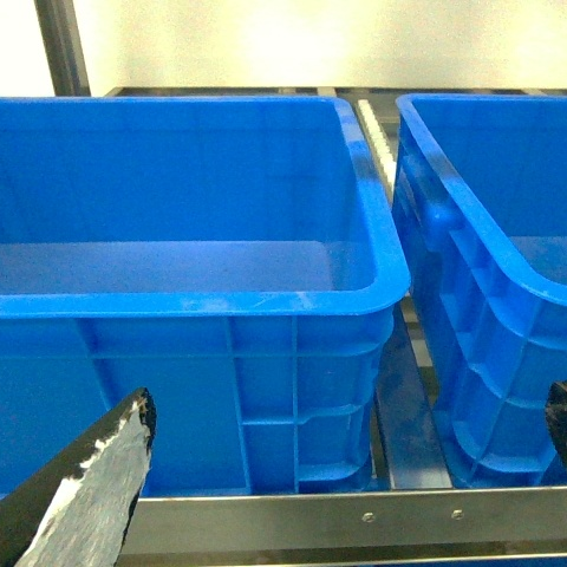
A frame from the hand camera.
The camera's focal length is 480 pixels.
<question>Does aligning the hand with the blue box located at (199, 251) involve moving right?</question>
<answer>Nope</answer>
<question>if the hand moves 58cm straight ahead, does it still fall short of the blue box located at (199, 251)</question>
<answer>Nope</answer>
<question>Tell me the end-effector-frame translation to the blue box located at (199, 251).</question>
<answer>12.9cm to the left, 14.8cm down, 39.6cm forward</answer>
